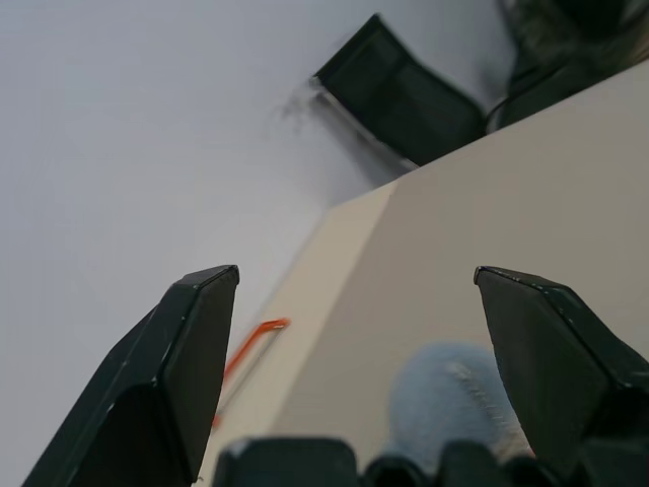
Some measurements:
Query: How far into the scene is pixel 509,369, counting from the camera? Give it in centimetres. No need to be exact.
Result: 9 centimetres
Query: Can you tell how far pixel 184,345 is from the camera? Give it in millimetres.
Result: 65 millimetres
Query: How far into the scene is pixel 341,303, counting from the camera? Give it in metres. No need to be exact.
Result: 0.61 metres
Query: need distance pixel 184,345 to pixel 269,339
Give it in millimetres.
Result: 620 millimetres
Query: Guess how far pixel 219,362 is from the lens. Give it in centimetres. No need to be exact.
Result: 9 centimetres
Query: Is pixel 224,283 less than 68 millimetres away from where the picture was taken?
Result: no
